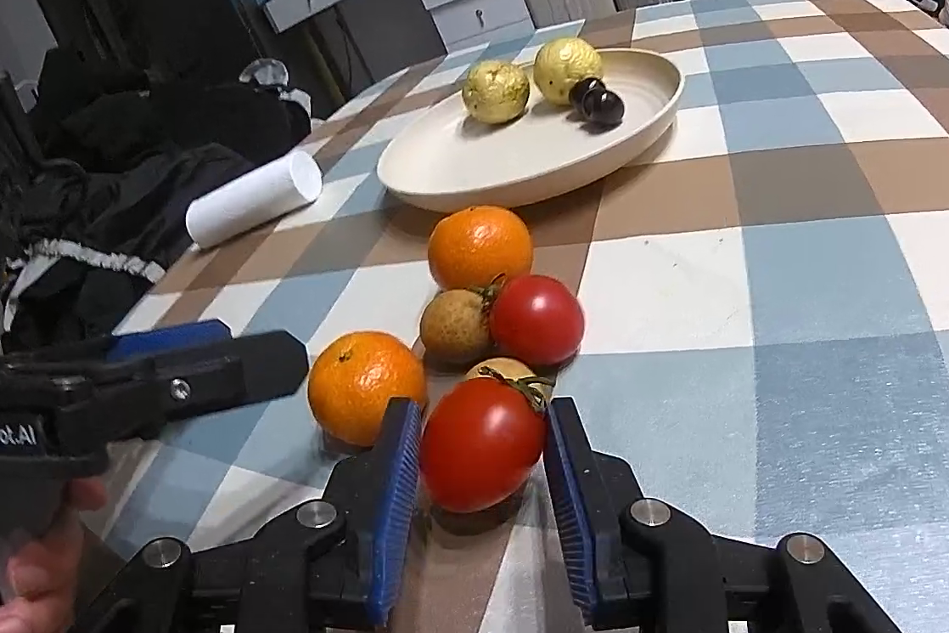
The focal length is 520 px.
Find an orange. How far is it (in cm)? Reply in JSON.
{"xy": [365, 385], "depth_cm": 17.1}
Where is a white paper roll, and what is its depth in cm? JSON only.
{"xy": [255, 199], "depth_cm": 42.5}
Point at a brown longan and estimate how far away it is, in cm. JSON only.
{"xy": [455, 325], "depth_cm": 19.8}
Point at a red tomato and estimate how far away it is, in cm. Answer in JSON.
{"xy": [482, 443], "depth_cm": 12.3}
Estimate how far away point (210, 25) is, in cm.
213.7
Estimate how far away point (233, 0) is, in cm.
203.7
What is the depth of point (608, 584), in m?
0.066
